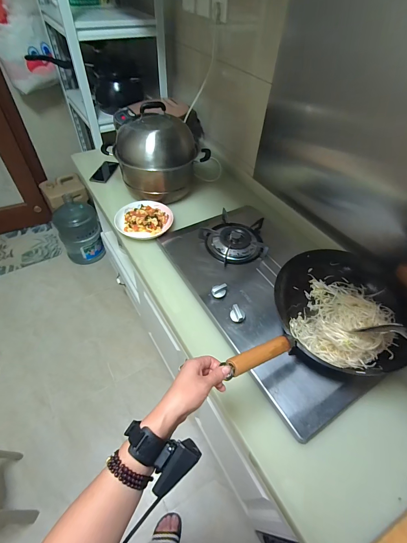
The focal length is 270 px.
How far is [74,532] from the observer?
304mm

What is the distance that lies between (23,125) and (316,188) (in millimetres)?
1824

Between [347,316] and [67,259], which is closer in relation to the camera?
[347,316]

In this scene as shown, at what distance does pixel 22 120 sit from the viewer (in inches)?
67.24

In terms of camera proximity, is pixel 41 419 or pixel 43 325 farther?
pixel 43 325

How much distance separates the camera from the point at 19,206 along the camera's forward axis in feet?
6.714

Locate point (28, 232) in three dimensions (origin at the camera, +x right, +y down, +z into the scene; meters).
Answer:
(-1.379, -0.306, 2.156)

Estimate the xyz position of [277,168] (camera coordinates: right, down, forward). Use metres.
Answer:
(0.281, -0.392, 1.043)

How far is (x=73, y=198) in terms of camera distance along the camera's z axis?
5.619 ft

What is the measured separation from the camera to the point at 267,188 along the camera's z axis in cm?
109.4

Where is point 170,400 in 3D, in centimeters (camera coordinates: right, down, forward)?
(-4.6, 17.7, 37.4)

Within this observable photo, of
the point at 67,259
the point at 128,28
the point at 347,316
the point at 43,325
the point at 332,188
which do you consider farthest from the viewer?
the point at 67,259

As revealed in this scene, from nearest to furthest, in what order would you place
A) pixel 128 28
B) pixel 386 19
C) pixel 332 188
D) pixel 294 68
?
pixel 386 19
pixel 294 68
pixel 332 188
pixel 128 28

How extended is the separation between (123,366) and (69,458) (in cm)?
43.5

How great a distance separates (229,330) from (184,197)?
24.03 inches

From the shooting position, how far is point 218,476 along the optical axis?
3.983 ft

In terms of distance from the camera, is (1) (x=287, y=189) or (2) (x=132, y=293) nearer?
(1) (x=287, y=189)

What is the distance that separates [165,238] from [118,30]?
95.0 cm

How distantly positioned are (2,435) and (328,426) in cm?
135.4

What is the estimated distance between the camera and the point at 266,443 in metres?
0.578

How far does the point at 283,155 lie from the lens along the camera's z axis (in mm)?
1012

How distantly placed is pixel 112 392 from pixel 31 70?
1722 mm

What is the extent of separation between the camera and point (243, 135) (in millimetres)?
1187
